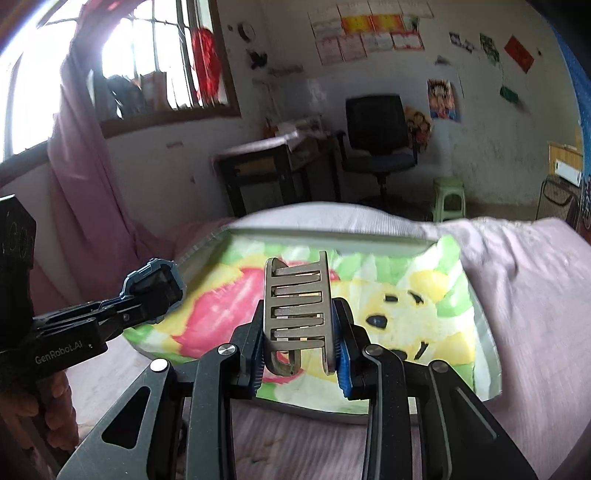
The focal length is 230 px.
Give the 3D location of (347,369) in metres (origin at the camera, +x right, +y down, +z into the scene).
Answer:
(0.017, 0.040, 0.067)

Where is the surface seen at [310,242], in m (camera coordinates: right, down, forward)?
(0.020, -0.011, 0.344)

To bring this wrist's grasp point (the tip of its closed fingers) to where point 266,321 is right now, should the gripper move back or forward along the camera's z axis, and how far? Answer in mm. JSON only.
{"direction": "back", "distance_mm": 35}

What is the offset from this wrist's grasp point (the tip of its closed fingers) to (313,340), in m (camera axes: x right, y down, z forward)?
(0.005, -0.001, -0.045)

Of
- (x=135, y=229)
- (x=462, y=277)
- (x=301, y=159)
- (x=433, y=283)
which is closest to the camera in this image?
(x=462, y=277)

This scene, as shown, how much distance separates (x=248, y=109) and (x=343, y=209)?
4.073 feet

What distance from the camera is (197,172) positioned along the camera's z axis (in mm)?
939

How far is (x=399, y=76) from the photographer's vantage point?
135.4 cm

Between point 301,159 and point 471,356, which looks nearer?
point 471,356

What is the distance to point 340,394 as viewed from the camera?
0.15m

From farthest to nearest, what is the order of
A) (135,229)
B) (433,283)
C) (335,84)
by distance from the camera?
(335,84) > (135,229) > (433,283)

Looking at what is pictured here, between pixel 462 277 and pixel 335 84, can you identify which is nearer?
pixel 462 277

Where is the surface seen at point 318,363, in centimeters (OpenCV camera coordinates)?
(1.8, 9.8, 17.9)

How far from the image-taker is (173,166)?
80.4 centimetres

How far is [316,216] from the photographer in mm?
463

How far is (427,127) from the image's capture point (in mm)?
1504

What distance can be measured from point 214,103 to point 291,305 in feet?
4.49

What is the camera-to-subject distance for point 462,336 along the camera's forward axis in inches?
6.52

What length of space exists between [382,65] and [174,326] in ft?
7.14

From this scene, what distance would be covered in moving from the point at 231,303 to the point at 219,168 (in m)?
0.97

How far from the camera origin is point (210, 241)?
34.0 centimetres

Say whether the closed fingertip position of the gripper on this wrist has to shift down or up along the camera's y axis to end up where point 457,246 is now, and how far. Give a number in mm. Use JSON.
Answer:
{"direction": "up", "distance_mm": 41}

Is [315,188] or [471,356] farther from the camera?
[315,188]

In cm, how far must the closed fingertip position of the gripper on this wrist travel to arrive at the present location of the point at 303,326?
4.1

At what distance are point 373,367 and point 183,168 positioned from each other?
1.03 m

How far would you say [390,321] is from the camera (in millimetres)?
209

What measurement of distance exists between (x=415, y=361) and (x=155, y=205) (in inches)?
35.73
